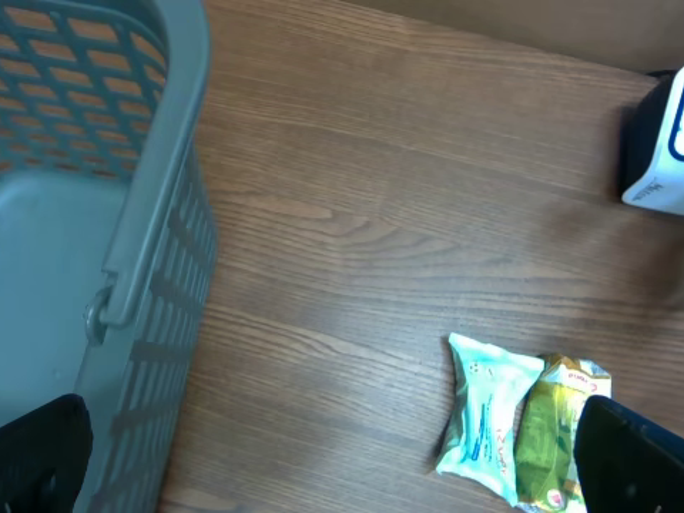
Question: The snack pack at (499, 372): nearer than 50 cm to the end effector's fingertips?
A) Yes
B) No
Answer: A

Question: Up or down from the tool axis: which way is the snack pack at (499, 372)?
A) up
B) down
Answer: B

